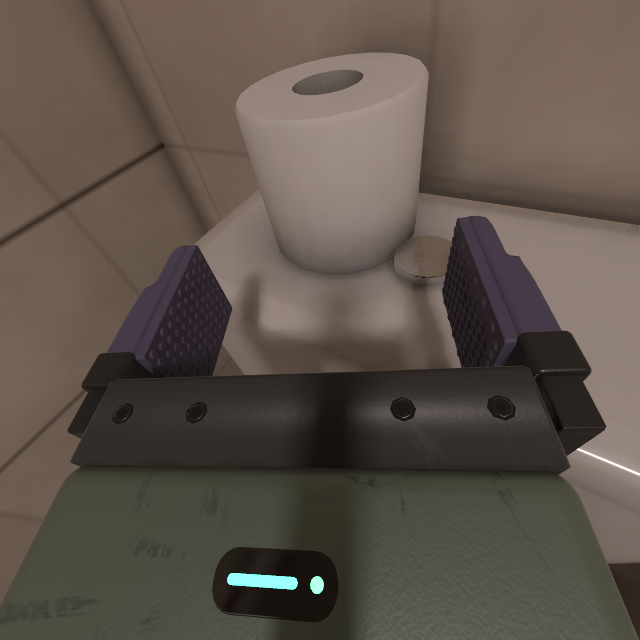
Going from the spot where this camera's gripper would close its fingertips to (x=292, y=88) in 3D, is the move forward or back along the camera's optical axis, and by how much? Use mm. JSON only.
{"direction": "forward", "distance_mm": 49}

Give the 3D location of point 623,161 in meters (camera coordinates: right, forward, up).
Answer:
(0.189, 0.197, 0.099)

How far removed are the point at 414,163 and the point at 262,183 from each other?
89 mm

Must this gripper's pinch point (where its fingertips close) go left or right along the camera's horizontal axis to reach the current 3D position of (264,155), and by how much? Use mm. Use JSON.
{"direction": "left", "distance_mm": 32}

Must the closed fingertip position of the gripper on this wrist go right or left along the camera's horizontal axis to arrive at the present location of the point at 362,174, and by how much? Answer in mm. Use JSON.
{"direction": "right", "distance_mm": 19}

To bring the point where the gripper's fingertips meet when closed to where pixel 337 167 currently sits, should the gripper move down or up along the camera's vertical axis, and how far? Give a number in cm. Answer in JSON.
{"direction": "up", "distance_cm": 5.6}

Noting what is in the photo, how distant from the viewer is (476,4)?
181 mm

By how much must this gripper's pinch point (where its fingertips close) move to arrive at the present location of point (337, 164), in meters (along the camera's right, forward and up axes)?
(0.006, 0.027, 0.057)

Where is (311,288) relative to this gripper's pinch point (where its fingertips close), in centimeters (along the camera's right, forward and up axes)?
(-0.8, 8.3, 0.1)

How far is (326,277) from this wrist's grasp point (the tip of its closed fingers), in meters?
0.088

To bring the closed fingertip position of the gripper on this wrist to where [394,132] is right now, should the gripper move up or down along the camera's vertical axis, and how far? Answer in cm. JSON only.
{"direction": "up", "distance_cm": 7.1}

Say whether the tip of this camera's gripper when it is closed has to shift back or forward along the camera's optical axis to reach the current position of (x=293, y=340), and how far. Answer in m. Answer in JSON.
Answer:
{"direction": "forward", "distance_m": 0.068}

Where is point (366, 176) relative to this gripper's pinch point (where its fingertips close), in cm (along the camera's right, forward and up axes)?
(2.2, 3.4, 5.4)

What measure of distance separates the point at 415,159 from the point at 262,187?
91 mm

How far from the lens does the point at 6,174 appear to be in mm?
304

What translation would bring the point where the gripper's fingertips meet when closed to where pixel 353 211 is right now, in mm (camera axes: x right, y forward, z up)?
(16, 48, 41)

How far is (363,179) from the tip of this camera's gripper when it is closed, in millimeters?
66

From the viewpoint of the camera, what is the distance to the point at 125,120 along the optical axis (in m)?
0.374

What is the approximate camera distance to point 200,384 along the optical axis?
73 millimetres

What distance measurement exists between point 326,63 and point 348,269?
12.9 centimetres
